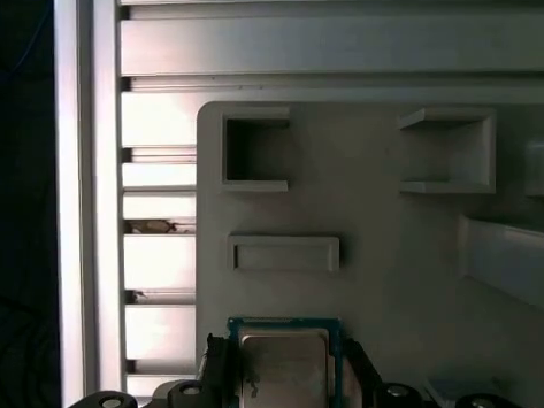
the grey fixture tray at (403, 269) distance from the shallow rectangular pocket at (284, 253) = 65 mm
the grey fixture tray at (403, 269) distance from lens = 249 mm
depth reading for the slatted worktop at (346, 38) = 247 mm
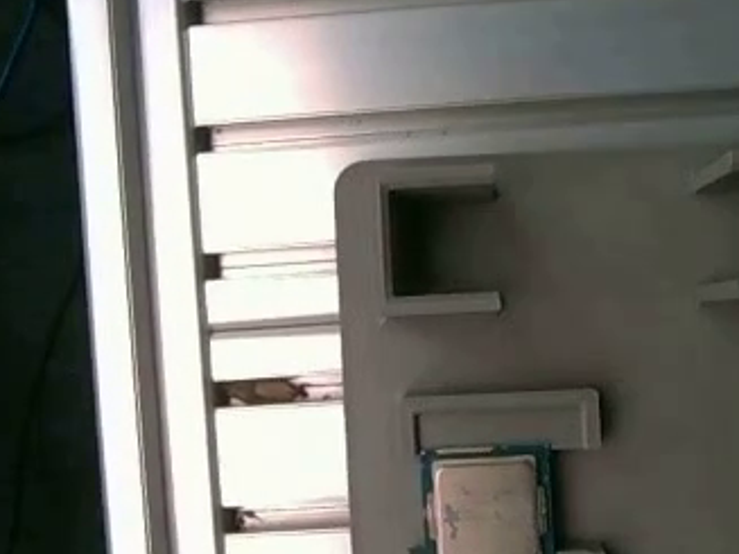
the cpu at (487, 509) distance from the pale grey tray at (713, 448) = 71 mm
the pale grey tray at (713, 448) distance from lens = 259 mm
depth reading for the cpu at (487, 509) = 253 mm
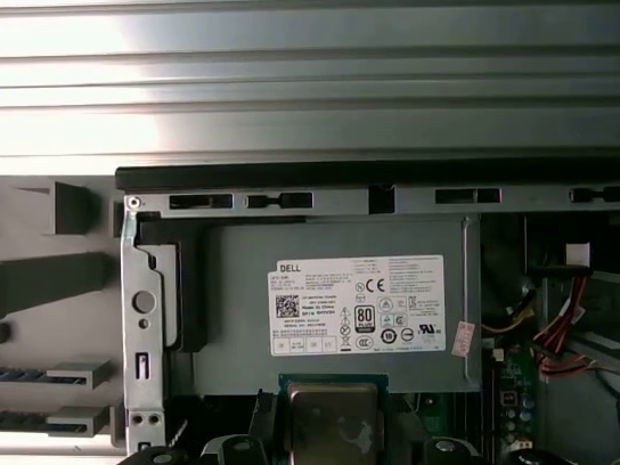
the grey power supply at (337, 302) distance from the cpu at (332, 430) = 62 mm
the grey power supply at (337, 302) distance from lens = 200 mm
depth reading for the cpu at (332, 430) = 150 mm
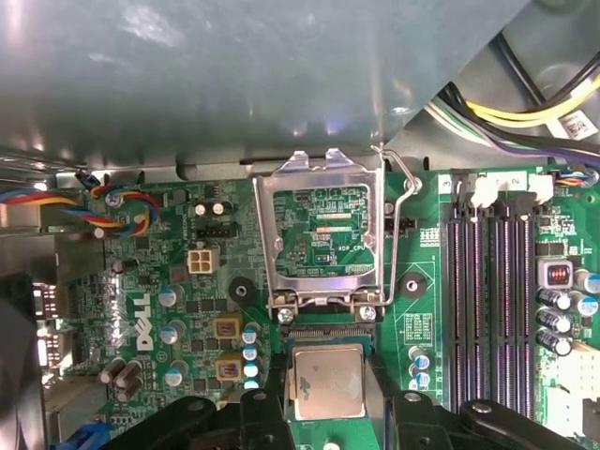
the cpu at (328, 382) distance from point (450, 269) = 70 mm
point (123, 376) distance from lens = 159 mm
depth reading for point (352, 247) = 161 mm
